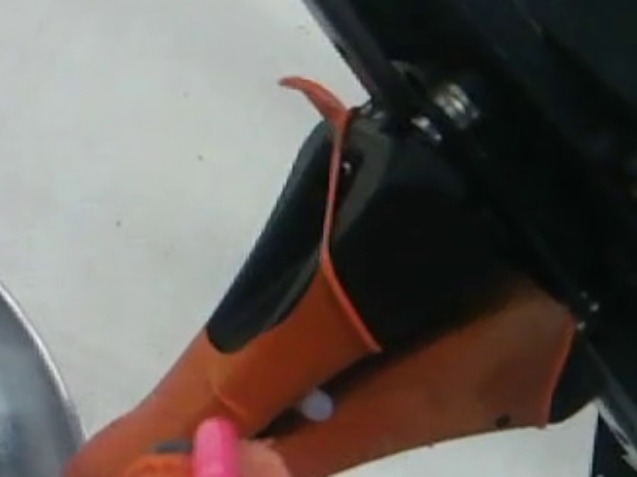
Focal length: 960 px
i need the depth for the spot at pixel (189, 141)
16 inches
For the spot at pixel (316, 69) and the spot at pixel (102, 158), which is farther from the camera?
the spot at pixel (316, 69)
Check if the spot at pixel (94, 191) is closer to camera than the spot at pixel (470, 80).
no
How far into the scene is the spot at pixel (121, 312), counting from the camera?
14 inches
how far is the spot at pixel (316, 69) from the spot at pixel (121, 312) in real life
6 inches
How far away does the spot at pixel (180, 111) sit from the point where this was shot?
16 inches
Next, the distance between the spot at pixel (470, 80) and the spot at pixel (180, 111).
10 inches
